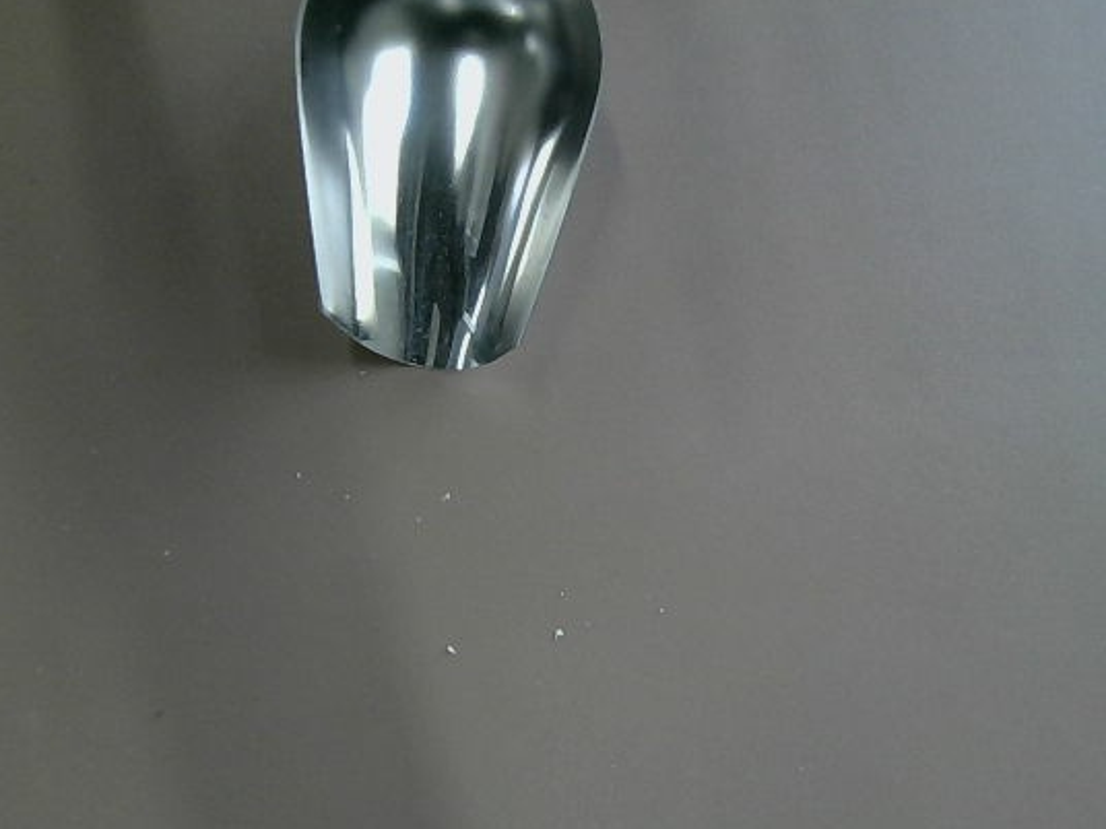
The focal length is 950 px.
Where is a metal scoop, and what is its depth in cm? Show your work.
Pixel: (448, 71)
Edge pixels: (306, 163), (578, 163)
Span in pixels = 578 - 306 = 272 px
Physical span ≈ 8.7 cm
Depth = focal length × physical span / span in pixels = 950 × 8.7 / 272 = 30.4 cm
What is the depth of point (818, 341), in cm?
34.4
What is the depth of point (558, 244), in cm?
33.9
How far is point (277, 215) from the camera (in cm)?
33.5
